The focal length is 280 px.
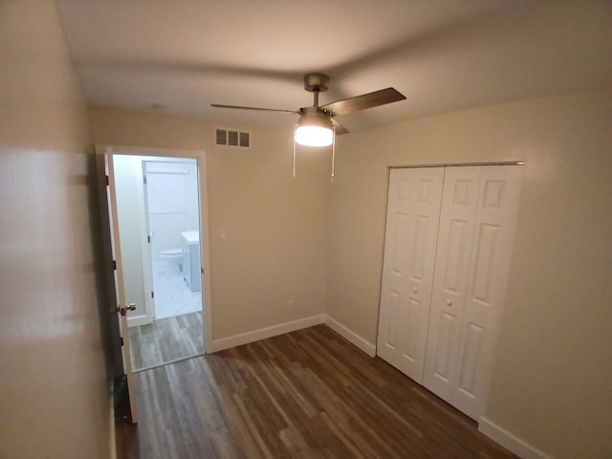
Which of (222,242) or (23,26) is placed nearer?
(23,26)

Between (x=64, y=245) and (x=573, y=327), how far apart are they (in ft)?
8.77

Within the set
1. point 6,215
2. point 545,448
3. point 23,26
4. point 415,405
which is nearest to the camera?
point 6,215

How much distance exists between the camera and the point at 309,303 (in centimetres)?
376

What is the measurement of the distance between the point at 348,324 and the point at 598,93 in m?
2.94

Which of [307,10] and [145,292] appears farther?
[145,292]

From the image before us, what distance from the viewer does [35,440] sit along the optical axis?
20.3 inches

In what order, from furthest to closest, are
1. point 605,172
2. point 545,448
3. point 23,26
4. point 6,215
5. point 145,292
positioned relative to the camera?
point 145,292
point 545,448
point 605,172
point 23,26
point 6,215

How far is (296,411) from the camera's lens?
2365 millimetres

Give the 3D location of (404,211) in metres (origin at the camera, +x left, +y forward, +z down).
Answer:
(-0.97, 2.75, -0.17)

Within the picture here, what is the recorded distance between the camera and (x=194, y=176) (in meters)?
5.81

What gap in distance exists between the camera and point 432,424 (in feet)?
7.45

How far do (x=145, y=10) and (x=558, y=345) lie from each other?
287 centimetres

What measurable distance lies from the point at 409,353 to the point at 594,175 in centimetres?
203

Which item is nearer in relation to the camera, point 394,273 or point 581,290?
point 581,290

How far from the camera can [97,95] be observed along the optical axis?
209 centimetres

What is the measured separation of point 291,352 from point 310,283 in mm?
890

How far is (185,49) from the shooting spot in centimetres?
145

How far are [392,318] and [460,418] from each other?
3.13 feet

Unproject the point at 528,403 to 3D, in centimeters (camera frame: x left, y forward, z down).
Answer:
(-154, 195, 120)

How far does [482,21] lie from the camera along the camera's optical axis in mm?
1187

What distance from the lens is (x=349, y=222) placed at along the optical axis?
337 cm

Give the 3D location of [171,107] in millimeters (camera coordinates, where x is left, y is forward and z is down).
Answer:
(1153, 2414, -1046)
